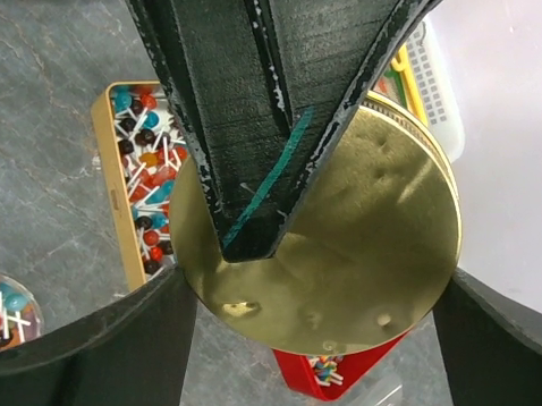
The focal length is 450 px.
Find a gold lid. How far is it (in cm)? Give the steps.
Position in the image: (364, 261)
Opposite edges: (192, 286), (455, 189)
Size in the image = sqrt((455 - 192)^2 + (286 - 189)^2) = 280 px
True size: about 7.9 cm
Distance = focal length * true size / size in the image = 450 * 7.9 / 280 = 12.7 cm
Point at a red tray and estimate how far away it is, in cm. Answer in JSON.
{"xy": [298, 377], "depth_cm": 46.9}
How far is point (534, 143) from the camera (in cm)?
56.3
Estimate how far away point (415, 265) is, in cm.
12.2
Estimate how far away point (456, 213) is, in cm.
11.6
